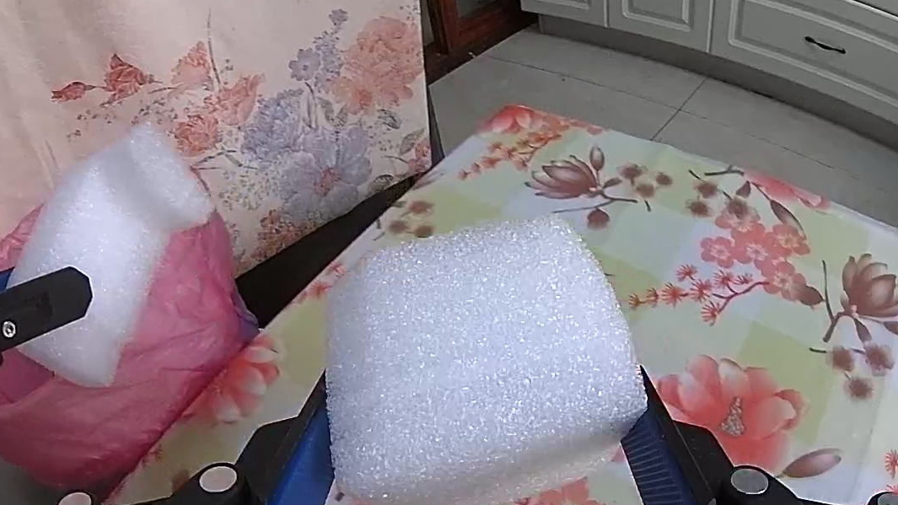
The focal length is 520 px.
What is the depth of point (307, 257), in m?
0.62
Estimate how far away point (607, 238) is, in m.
0.32
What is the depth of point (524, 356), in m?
0.10
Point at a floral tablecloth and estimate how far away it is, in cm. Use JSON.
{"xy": [861, 335], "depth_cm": 23.5}
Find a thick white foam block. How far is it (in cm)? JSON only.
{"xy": [477, 360], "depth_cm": 9.7}
